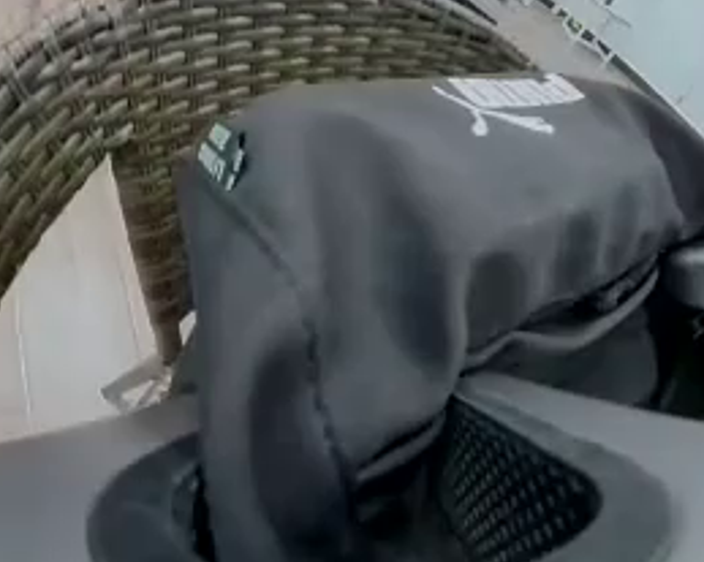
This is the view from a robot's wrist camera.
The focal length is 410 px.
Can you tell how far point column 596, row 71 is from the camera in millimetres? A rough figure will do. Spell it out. Two thousand five hundred fifty-four millimetres
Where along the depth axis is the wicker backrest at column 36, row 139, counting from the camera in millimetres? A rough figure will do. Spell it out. One hundred sixty-one millimetres
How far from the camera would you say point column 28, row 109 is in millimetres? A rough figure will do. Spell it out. One hundred fifty-one millimetres
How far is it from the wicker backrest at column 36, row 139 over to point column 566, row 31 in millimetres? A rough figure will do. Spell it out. Three thousand nine hundred sixty-three millimetres
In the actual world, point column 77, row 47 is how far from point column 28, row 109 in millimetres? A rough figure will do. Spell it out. Thirty-seven millimetres
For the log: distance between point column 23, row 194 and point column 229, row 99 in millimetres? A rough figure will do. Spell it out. One hundred twenty-nine millimetres
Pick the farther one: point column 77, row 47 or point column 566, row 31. Point column 566, row 31
